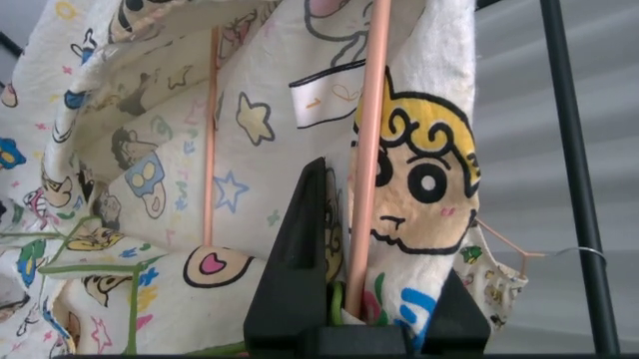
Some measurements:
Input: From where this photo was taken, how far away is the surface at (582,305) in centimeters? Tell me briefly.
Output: About 85.4 centimetres.
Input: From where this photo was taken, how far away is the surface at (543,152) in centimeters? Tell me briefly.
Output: About 99.6 centimetres.
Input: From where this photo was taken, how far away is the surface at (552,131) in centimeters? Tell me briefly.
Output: About 98.8 centimetres.
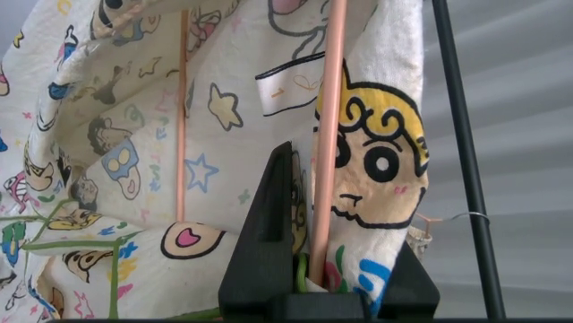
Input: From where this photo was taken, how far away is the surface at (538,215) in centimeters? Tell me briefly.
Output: About 87.6 centimetres.
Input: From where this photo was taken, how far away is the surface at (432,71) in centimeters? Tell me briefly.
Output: About 113.2 centimetres.
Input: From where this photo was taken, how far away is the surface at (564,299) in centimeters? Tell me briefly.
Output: About 81.3 centimetres.
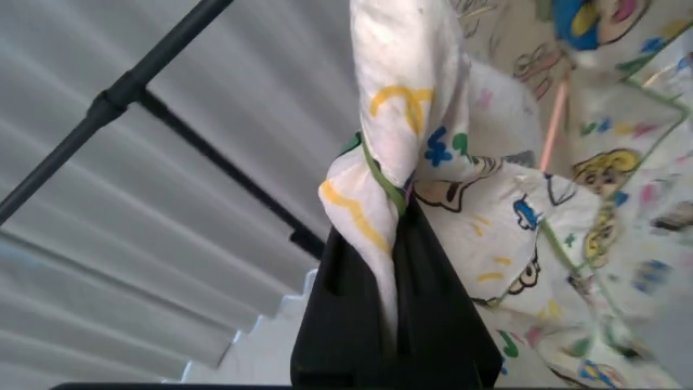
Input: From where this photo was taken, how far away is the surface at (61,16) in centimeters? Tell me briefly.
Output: About 89.4 centimetres.
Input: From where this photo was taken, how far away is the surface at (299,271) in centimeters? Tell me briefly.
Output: About 167.1 centimetres.
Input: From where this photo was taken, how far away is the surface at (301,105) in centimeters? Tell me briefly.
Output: About 119.3 centimetres.
